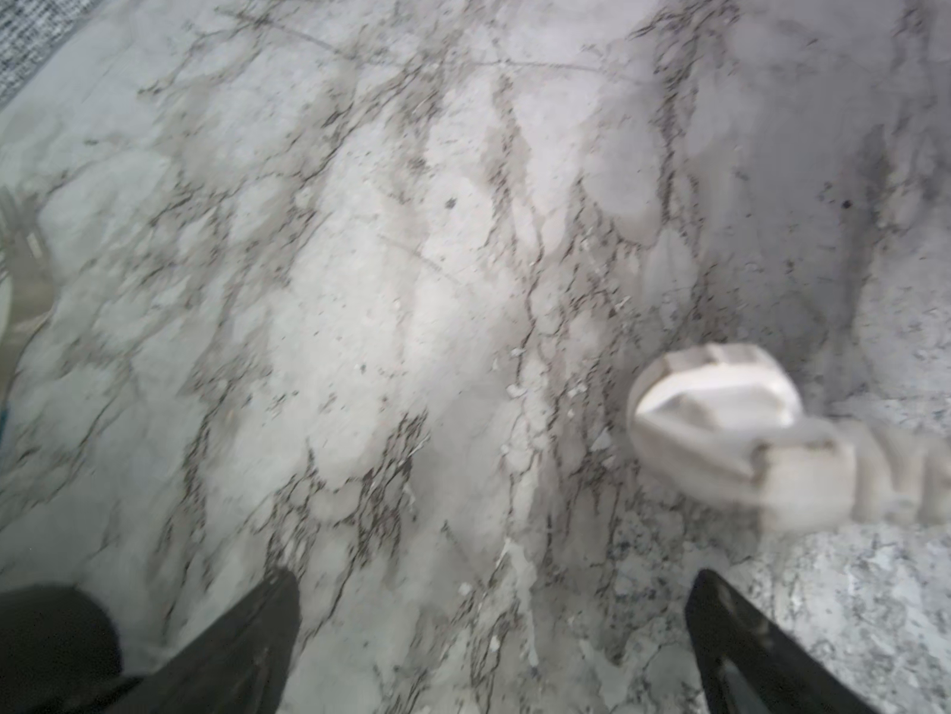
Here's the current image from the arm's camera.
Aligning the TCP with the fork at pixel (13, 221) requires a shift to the left.
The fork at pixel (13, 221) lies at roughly 22.1 cm from the camera.
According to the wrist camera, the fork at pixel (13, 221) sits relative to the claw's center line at 5.4 cm up.
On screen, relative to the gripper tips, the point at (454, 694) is lower.
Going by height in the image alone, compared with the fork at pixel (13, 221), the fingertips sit lower.
